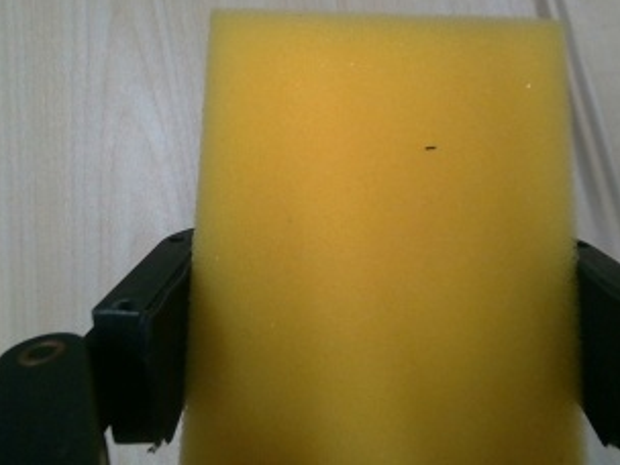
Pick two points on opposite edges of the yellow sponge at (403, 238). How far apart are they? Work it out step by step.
Physical size ≈ 6.7 cm
Endpoints: (194, 238), (574, 238)
Size in pixels = 574 − 194 = 380 px
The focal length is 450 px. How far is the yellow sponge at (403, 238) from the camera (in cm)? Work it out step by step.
Depth = focal length × physical size / size in pixels = 450 × 6.7 / 380 = 7.9 cm
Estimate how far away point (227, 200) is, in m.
0.077
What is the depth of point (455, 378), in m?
0.074
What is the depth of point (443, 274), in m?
0.076
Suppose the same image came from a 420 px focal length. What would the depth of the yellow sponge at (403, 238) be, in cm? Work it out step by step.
Depth = focal length × physical size / size in pixels = 420 × 6.7 / 380 = 7.4 cm
